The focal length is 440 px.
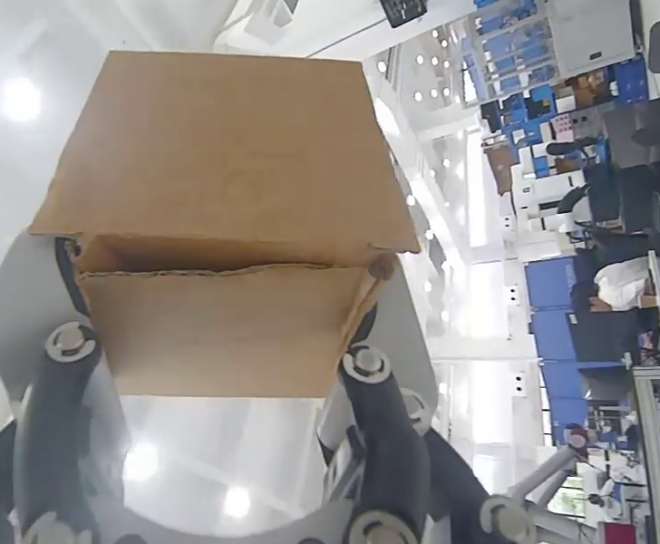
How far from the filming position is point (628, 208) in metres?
4.124

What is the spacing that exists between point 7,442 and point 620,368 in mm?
3646

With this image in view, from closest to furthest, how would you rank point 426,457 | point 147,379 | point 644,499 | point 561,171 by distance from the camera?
point 426,457
point 147,379
point 644,499
point 561,171

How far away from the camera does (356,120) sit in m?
0.123

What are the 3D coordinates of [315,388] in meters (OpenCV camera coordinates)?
(-0.005, 0.037, 0.141)

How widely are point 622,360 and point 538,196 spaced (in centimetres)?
207.0

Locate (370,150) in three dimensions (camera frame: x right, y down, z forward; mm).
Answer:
(10, -32, 118)

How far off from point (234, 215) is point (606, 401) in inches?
148.96

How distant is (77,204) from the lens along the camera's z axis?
0.088 meters

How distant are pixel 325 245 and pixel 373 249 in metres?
0.011

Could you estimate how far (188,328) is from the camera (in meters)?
0.111

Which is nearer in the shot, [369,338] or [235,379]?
[369,338]

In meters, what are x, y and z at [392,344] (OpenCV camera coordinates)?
(0.014, 0.017, 0.106)

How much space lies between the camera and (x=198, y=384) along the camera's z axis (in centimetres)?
13.2

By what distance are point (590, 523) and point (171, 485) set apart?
504.1 centimetres

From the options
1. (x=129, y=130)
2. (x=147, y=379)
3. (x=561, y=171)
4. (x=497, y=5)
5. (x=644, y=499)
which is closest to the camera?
(x=129, y=130)

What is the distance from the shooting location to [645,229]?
3.995 meters

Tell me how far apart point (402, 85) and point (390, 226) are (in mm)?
8345

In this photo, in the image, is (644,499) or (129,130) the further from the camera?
(644,499)

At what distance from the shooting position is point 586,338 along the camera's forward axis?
3174 mm

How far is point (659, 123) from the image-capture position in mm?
4154

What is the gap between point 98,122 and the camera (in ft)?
0.337

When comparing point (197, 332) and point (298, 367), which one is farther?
point (298, 367)
